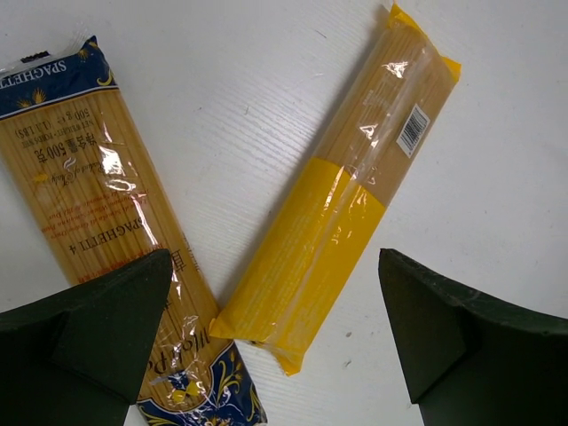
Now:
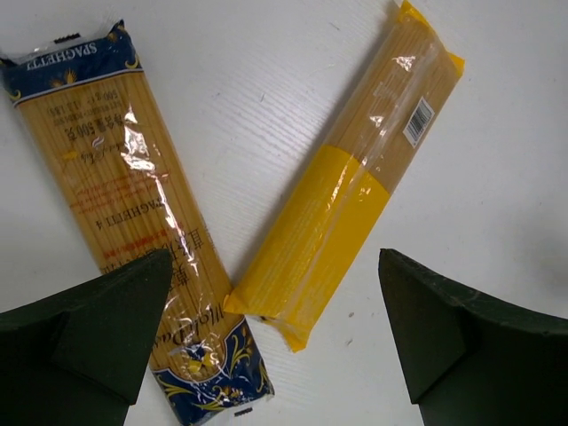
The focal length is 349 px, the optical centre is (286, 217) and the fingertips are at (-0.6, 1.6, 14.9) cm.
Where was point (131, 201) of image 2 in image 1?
[106, 224]
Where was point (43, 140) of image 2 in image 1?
[12, 163]
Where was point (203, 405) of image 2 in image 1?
out of view
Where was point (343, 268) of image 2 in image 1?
[337, 287]
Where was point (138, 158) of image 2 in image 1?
[112, 178]
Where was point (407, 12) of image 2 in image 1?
[396, 17]
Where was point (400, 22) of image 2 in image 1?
[390, 28]
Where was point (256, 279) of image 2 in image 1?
[244, 301]
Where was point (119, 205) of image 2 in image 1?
[93, 228]
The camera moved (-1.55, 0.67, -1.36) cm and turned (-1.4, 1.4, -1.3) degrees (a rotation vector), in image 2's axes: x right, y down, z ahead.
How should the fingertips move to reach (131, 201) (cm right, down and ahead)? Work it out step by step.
Same point in image 1: (106, 224)
Lens distortion: small
Without the rotation = (106, 224) rotated by (1.4, -1.4, 1.3) degrees = (95, 211)
Shift in x = 95 - 131 = -36 px
Pixels from centre = 95 - 286 = -191 px
Depth = (focal length * move right - pixels from centre * move ahead) / shift = (349 * (-1.55) - (-191) * (-1.36)) / (-36) = (-540.95 - 259.76) / (-36) = -800.71 / (-36) = 22.2 cm
Right of the camera ~ -10.0 cm
Down from the camera ~ -1.1 cm
Offset = (right, down, depth) - fingertips = (-10.0, -1.1, 22.2) - (-0.6, 1.6, 14.9) = (-9.4, -2.7, 7.3) cm
If I closed now, would that point be between the fingertips? no
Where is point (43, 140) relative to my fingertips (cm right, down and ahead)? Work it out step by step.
Same point in image 1: (12, 163)
Lens distortion: small
Without the rotation = (12, 163) rotated by (1.4, -1.4, 1.3) degrees = (-2, 147)
Shift in x = -2 - 43 = -45 px
Pixels from centre = -2 - 286 = -288 px
Depth = (focal length * move right - pixels from centre * move ahead) / shift = (349 * (-1.55) - (-288) * (-1.36)) / (-45) = (-540.95 - 391.68) / (-45) = -932.63 / (-45) = 20.7 cm
Right of the camera ~ -14.6 cm
Down from the camera ~ -4.7 cm
Offset = (right, down, depth) - fingertips = (-14.6, -4.7, 20.7) - (-0.6, 1.6, 14.9) = (-14.0, -6.3, 5.8) cm
If I closed now, would that point be between the fingertips? no
